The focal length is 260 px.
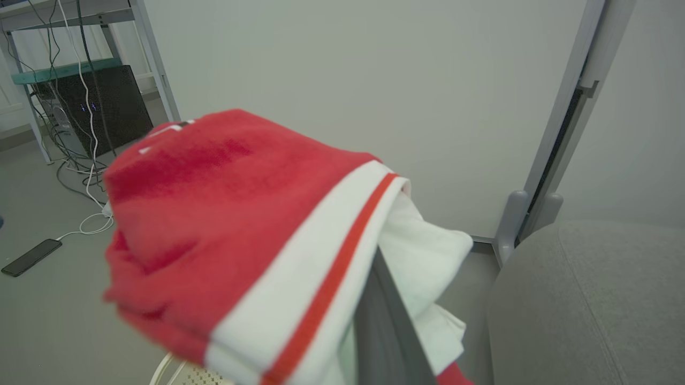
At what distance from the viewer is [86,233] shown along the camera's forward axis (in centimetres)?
93.7

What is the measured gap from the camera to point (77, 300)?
69.3cm

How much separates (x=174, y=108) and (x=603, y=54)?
1.05m

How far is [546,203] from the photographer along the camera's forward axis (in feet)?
2.08

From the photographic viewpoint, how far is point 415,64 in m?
0.55

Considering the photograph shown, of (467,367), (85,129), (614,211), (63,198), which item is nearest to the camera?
(467,367)

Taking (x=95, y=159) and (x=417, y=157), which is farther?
(x=95, y=159)

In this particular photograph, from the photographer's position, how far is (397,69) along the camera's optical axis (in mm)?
568

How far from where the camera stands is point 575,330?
0.875ft

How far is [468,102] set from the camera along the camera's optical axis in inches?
22.25

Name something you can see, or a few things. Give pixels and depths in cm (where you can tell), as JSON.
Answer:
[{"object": "phone", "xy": [31, 256]}, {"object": "black box", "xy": [103, 109], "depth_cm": 154.1}]

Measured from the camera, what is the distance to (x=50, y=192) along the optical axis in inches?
47.82

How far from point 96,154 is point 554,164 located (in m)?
2.14

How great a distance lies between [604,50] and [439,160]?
1.203 ft

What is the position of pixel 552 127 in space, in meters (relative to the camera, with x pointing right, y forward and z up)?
(0.458, 0.547, 0.136)

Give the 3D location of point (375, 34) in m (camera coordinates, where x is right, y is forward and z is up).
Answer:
(0.074, 0.543, 0.329)

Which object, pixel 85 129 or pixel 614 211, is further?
pixel 85 129

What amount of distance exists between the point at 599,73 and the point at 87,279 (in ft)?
4.58
